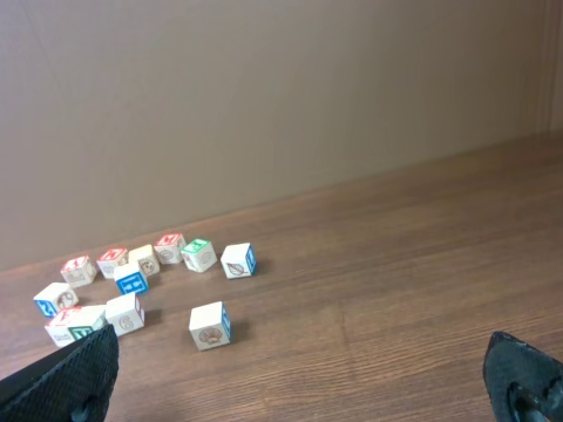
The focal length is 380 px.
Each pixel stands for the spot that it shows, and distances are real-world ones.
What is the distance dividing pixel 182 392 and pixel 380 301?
7.67 inches

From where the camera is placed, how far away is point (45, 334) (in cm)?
45.2

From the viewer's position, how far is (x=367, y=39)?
545 mm

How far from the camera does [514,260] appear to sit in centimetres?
36.8

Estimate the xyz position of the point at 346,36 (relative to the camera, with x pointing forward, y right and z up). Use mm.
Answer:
(541, 94, 251)

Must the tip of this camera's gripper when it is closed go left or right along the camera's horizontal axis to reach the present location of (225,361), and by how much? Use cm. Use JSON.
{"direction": "left", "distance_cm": 5.4}

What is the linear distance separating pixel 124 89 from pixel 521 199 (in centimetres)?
55.2

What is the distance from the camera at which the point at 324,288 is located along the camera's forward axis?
402 mm

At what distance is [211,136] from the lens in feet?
1.92

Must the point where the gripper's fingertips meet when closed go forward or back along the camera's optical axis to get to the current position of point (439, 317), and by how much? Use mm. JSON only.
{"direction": "forward", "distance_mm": 232}

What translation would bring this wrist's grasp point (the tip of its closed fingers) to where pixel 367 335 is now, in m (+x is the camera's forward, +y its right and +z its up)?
(0.235, 0.071, -0.075)

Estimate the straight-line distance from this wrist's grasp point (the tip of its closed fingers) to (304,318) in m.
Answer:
0.28

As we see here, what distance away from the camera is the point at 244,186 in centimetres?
62.4

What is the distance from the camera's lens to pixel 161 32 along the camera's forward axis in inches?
20.35

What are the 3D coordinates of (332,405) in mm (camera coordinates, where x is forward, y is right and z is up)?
(278, 38, -143)

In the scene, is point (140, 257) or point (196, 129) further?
point (196, 129)

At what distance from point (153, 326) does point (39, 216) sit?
332 mm

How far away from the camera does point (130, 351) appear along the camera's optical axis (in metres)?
0.39

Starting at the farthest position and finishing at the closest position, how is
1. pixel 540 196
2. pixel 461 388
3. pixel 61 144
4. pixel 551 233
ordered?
pixel 61 144, pixel 540 196, pixel 551 233, pixel 461 388

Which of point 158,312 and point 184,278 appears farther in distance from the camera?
point 184,278

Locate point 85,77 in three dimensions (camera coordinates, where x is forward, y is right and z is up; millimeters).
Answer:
(533, -269, 183)

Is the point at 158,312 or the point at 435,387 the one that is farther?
the point at 158,312

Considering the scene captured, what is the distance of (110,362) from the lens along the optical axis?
95mm

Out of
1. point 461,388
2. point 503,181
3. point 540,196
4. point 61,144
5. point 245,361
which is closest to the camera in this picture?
point 461,388

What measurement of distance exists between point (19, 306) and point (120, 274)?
6.73 inches

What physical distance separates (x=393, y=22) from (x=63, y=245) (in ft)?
2.03

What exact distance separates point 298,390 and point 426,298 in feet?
0.48
